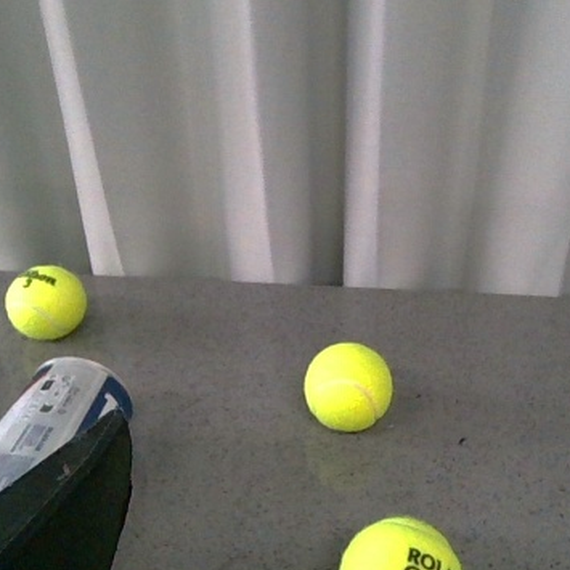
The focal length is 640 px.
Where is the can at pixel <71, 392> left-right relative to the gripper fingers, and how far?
Left by 18.3 centimeters
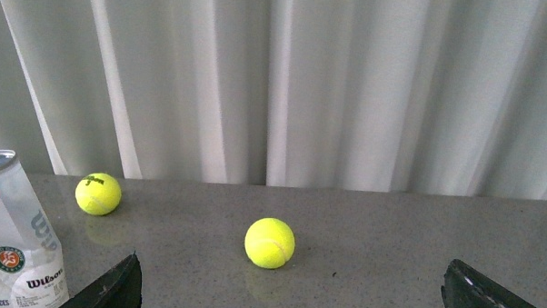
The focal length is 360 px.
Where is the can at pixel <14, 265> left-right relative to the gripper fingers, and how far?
Left by 20.7 centimeters
